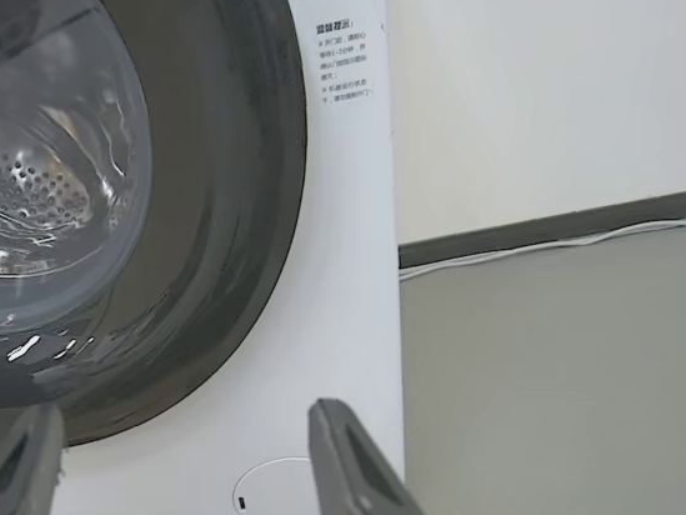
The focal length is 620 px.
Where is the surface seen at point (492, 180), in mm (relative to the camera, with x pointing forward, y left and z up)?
(989, -208, 107)

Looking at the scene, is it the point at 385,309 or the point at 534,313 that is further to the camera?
the point at 534,313

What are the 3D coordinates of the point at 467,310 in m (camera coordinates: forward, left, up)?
(0.925, -0.168, -0.077)

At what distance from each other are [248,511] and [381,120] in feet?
1.24

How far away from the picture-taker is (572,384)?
784mm

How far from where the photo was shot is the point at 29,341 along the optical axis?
1.405 feet

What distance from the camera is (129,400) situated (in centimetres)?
44.2

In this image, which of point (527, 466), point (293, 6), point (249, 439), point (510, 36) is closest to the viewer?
point (293, 6)

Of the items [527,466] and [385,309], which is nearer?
[385,309]

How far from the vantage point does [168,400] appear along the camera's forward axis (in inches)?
17.54

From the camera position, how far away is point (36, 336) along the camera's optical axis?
0.43m

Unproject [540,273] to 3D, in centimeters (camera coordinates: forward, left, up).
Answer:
(98.9, -27.5, -2.7)

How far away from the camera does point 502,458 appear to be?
696mm

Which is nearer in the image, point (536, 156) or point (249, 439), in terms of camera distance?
point (249, 439)

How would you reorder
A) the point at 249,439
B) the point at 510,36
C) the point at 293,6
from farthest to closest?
1. the point at 510,36
2. the point at 249,439
3. the point at 293,6

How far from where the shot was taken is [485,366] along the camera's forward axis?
0.82m

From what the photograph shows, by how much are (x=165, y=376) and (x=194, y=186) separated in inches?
5.87

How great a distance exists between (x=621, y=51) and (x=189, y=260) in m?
0.73

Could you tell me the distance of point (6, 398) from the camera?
42.6 cm

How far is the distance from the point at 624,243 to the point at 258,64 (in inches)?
32.27

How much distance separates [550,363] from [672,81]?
0.42 metres

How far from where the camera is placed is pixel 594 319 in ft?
2.90

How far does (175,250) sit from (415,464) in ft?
1.37
